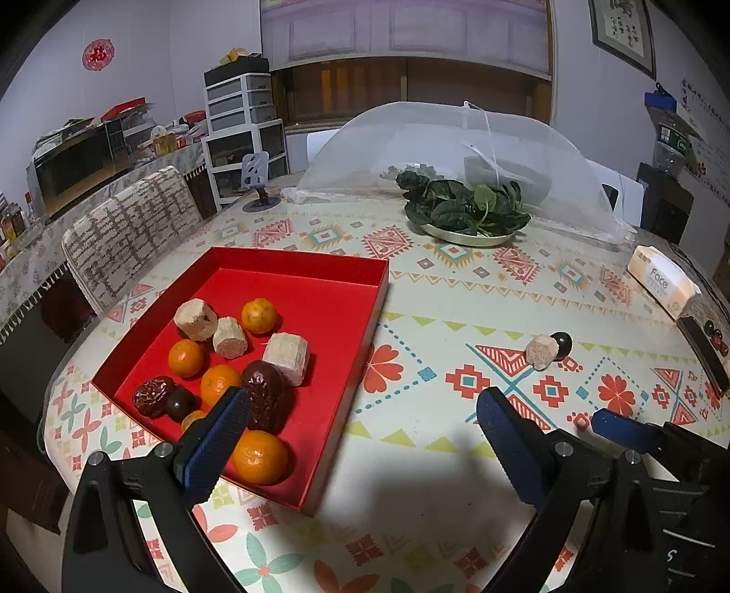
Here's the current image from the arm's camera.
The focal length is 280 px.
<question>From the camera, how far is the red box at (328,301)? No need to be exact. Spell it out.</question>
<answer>Twenty-eight centimetres</answer>
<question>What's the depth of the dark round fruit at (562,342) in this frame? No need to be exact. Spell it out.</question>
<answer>Twenty centimetres</answer>
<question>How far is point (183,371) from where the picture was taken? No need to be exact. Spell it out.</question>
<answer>Twenty centimetres</answer>
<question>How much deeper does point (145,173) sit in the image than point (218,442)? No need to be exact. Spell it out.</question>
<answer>Eighty-three centimetres</answer>
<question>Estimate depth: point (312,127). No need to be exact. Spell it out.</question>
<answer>One hundred thirty-five centimetres</answer>
